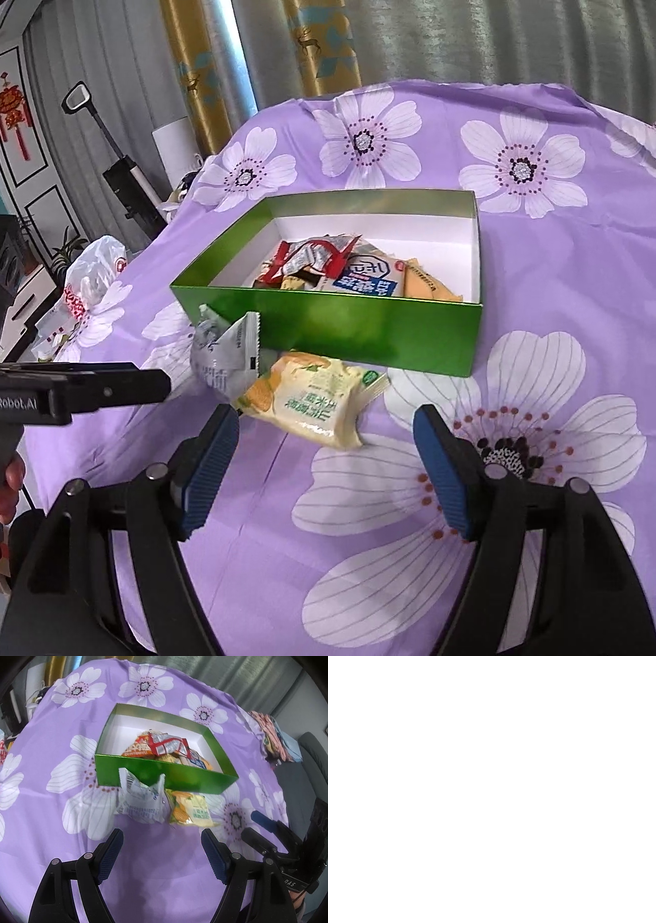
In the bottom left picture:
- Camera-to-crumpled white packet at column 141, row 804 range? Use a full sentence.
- The camera is 15.7 centimetres from the crumpled white packet at column 141, row 804.
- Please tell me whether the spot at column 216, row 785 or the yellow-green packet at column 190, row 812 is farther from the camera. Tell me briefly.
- The spot at column 216, row 785 is further.
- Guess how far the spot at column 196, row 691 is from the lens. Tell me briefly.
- Around 40.4 centimetres.
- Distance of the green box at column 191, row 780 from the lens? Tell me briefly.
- Around 21.5 centimetres.
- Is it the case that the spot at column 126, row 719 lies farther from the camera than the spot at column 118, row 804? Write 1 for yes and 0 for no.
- 1
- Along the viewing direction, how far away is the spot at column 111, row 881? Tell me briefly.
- It's 12.4 centimetres away.
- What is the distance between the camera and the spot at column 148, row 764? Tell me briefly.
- Close to 16.7 centimetres.
